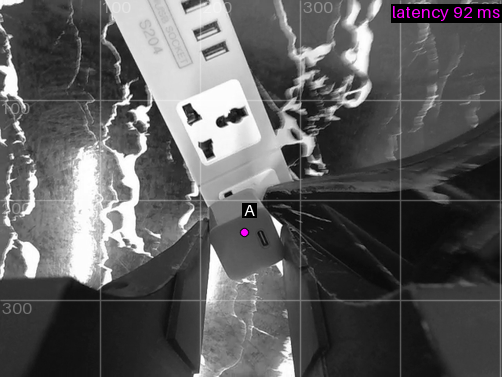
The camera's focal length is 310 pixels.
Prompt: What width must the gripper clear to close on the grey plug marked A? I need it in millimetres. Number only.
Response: 27

